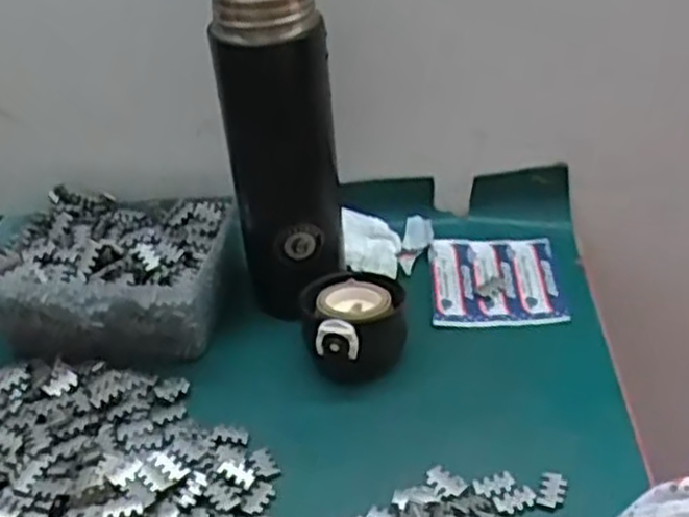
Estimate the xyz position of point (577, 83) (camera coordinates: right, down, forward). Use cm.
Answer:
(13.7, -10.2, 48.0)

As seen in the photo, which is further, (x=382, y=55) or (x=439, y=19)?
(x=382, y=55)

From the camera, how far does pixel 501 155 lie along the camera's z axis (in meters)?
0.589

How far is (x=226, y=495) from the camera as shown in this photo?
426 mm

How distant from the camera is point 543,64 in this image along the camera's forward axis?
465mm

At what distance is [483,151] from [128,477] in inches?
12.78

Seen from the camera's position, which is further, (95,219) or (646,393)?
(646,393)

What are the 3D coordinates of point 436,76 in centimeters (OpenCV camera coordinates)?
(5.9, -11.6, 52.6)

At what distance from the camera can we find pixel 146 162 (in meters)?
0.622

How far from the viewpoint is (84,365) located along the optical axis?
512 millimetres

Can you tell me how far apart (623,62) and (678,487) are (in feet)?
0.790

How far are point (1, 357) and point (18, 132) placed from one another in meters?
0.173

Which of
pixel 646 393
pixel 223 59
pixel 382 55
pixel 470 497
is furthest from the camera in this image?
pixel 646 393

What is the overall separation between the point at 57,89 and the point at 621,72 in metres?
0.381

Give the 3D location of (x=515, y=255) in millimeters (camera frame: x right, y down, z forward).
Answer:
(120, -2, 575)

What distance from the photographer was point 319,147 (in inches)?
20.42

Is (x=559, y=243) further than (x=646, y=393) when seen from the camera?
No

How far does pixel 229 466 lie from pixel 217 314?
113mm

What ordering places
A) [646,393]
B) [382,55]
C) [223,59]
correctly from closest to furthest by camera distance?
[223,59] → [382,55] → [646,393]

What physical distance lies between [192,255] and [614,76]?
0.898 feet

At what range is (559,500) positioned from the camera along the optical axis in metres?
0.409

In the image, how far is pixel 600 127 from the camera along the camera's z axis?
0.527 metres

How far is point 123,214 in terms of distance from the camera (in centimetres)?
58.2
